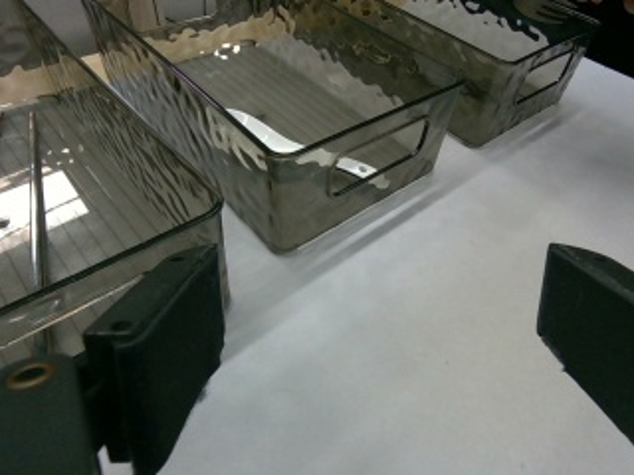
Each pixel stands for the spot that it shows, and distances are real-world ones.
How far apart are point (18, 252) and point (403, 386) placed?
225 mm

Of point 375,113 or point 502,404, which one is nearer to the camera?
point 502,404

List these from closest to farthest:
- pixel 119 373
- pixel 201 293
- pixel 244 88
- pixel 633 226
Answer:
pixel 119 373, pixel 201 293, pixel 633 226, pixel 244 88

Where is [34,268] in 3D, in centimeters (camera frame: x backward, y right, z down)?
(-24.4, -15.3, 1.7)

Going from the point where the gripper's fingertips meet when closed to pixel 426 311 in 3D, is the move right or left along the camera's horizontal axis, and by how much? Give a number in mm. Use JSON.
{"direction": "right", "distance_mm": 45}

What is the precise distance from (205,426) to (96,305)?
0.234 ft

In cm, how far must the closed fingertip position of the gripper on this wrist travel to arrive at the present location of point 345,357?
12.2

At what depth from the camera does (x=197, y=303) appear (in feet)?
0.28

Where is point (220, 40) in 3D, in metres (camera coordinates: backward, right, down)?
(-0.432, -0.094, -0.195)

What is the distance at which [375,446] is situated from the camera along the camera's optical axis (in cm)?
19.2

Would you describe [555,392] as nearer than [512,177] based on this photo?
Yes

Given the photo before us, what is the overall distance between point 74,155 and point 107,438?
0.29m

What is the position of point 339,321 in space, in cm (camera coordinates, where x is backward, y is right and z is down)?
(-23.6, 1.3, 4.6)

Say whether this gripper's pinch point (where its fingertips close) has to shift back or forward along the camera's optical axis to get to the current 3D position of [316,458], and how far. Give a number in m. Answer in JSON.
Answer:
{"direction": "forward", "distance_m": 0.076}

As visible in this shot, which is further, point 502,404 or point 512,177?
point 512,177

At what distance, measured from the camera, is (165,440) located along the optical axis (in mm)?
72

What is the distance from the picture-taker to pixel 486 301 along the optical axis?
249 millimetres

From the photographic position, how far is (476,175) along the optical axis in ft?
1.08

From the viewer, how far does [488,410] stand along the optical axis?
8.07 inches

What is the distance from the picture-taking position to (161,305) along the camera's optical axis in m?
0.07

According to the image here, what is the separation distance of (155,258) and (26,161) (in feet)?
0.64

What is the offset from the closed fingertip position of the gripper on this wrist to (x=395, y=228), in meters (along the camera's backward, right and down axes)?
(-0.173, 0.035, -0.014)

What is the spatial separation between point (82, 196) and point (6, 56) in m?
0.14

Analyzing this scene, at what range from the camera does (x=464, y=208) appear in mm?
302

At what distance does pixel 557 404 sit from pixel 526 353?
3.0 cm

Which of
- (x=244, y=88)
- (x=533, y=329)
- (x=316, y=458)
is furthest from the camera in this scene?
(x=244, y=88)

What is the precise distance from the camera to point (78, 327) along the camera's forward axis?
0.580 feet
